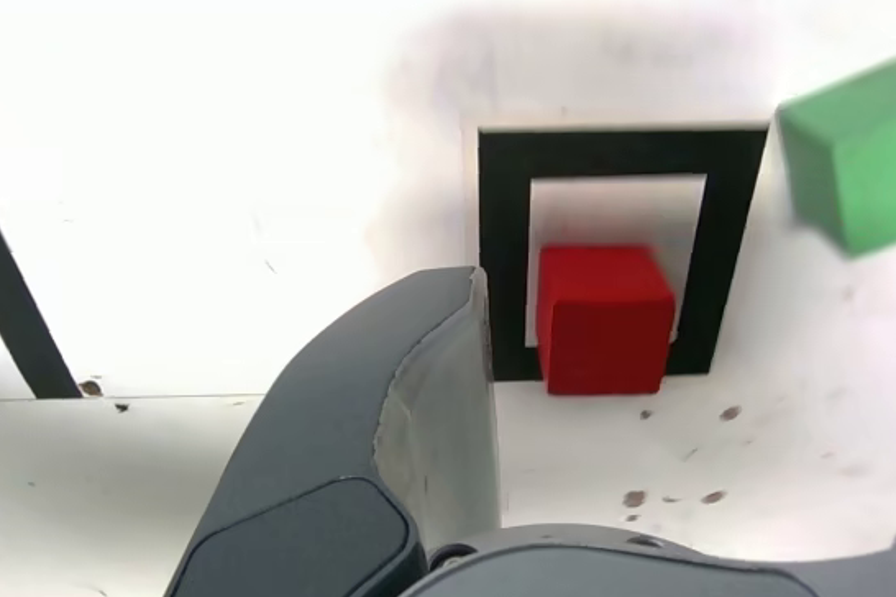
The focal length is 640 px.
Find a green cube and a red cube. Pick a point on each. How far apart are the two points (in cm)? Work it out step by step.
Green cube: at (885, 146), depth: about 17.7 cm
Red cube: at (604, 297), depth: about 20.3 cm
Offset across the image: about 8.4 cm
Depth offset = 20.3 - 17.7 = 2.6 cm
Distance = sqrt(offset across the image^2 + depth offset^2) = sqrt(8.4^2 + 2.6^2) = 8.8 cm
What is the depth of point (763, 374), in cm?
27.3
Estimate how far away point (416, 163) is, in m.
0.22
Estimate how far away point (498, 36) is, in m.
0.19
